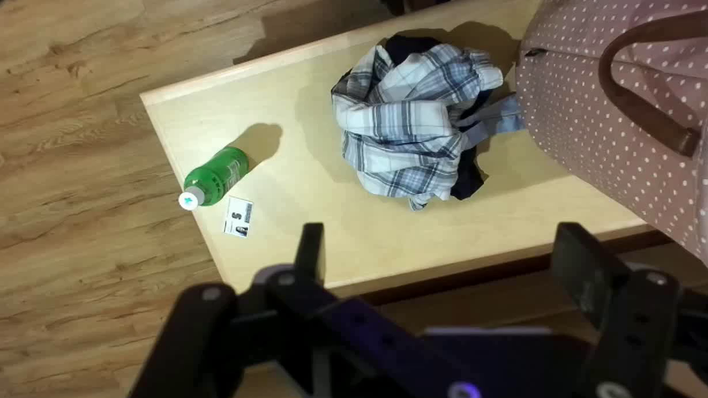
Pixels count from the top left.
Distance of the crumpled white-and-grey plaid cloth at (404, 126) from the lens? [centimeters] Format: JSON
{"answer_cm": 62.7}
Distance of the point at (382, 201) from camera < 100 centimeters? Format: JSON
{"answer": true}
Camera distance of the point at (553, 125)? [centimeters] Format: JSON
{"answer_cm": 63.0}
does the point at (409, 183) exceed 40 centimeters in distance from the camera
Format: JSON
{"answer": true}
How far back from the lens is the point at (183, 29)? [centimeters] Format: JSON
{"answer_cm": 121.1}
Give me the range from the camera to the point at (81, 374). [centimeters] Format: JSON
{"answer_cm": 173.7}
